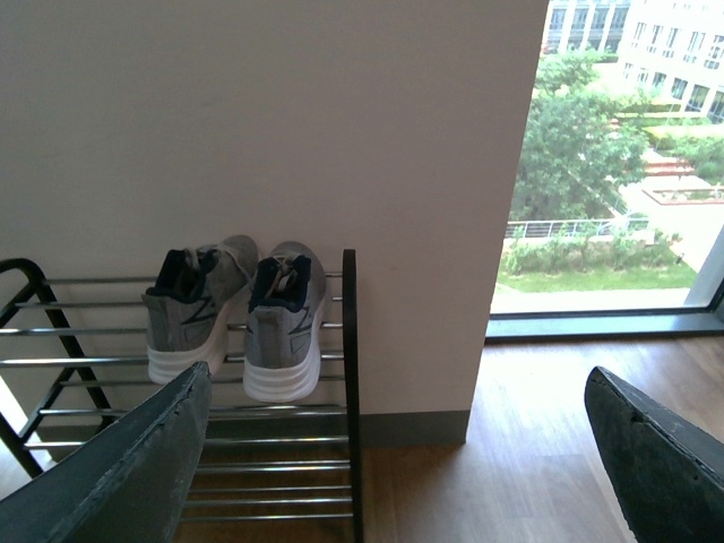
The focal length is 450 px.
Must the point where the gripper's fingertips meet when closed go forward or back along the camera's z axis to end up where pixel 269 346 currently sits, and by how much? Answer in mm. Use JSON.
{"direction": "forward", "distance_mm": 339}

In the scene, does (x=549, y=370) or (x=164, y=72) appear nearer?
(x=164, y=72)

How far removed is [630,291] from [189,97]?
1.284 metres

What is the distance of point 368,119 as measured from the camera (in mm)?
558

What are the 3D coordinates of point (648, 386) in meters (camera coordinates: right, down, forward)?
(0.735, 0.280, 1.145)

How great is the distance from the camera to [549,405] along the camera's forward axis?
3.563 feet

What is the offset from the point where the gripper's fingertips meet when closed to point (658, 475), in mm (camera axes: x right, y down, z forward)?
(44, 12, -22)

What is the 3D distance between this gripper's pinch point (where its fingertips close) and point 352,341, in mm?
444

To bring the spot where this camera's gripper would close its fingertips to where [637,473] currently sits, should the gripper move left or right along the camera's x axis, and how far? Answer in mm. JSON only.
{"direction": "right", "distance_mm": 43}

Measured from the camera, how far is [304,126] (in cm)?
56.0

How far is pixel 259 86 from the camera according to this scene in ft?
1.741

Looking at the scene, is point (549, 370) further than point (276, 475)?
Yes

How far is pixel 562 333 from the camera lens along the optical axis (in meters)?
1.289

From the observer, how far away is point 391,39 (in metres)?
0.510

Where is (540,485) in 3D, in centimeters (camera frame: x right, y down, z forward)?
(36.2, 42.5, 91.0)

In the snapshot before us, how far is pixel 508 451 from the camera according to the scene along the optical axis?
0.975 m

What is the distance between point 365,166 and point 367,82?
10.5 cm

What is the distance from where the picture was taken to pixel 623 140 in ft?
3.405

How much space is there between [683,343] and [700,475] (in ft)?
4.946

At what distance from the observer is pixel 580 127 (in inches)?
39.84

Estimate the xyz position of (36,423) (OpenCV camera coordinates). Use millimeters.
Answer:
(-481, 217, 658)

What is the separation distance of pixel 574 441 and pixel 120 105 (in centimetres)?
106.0

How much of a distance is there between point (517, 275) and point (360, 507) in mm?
791

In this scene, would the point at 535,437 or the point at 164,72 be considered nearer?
the point at 164,72

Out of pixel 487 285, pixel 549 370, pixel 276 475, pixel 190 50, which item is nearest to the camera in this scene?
pixel 190 50

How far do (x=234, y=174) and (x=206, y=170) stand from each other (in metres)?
0.036

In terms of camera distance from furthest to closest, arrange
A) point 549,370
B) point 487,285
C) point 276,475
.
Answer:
1. point 549,370
2. point 276,475
3. point 487,285
